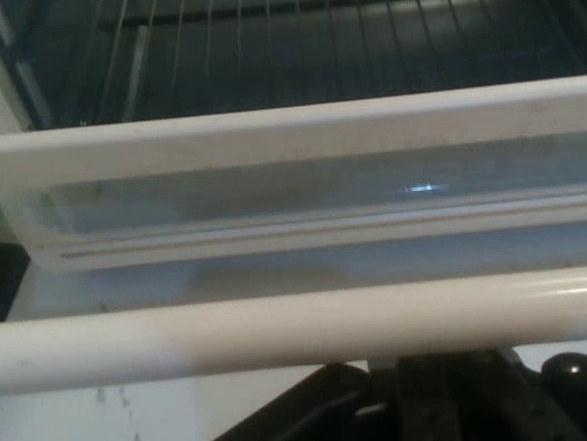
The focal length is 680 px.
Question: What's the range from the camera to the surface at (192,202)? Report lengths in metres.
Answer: 0.376 metres

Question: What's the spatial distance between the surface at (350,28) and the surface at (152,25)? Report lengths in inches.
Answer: 6.3 inches

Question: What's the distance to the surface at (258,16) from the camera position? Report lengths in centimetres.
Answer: 55.8 centimetres

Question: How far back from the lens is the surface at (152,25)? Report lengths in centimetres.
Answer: 55.9 centimetres

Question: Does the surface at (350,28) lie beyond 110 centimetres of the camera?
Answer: Nope

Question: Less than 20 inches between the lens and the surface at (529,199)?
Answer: Yep

